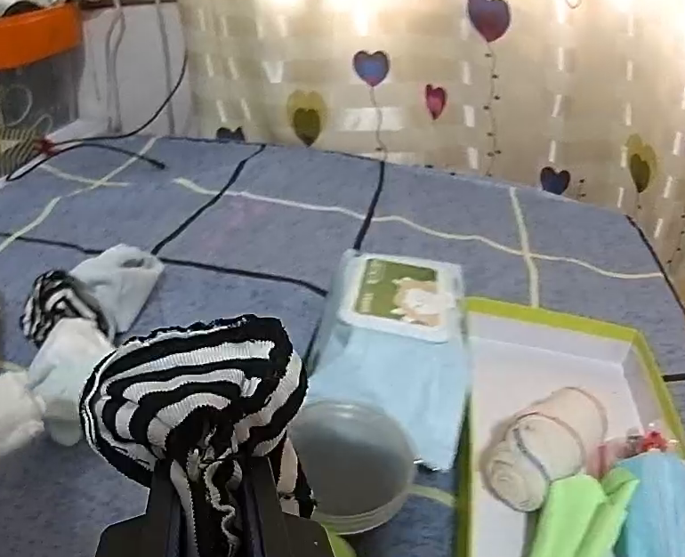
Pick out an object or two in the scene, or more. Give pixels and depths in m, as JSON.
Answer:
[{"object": "blue cloth", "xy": [652, 544], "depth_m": 0.231}, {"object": "grey lidded tub", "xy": [349, 455], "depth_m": 0.239}, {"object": "wipes pack", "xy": [399, 308], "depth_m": 0.310}, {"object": "beige roll", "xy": [542, 440], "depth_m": 0.269}, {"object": "black-and-white striped sock", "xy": [195, 392], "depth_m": 0.111}, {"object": "green cloth", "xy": [568, 546], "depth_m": 0.241}]

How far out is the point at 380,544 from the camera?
0.26 m

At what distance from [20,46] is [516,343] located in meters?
0.74

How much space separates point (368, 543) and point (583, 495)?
0.12m

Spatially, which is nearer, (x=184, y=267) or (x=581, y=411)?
(x=581, y=411)

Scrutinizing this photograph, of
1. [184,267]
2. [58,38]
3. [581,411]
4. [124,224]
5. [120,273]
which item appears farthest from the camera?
[58,38]

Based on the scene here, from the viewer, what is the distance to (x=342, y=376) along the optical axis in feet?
0.93

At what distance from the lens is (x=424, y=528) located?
0.27 m

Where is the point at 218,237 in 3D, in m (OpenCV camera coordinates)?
(-0.114, -0.039, 0.499)

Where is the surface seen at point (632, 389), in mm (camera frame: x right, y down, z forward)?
(229, 76, 374)

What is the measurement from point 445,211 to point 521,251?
0.10 meters

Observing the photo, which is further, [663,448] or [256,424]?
[663,448]

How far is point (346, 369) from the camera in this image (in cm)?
28.5

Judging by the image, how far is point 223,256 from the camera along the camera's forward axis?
1.546 ft

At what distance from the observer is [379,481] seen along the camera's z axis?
227 millimetres

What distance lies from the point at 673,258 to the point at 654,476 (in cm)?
60.1

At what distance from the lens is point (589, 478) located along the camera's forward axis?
0.26 metres

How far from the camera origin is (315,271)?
18.08 inches
